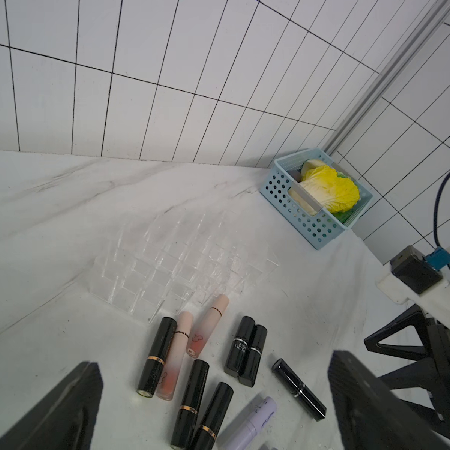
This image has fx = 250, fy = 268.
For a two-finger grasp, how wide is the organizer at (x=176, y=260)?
Roughly 15.2 centimetres
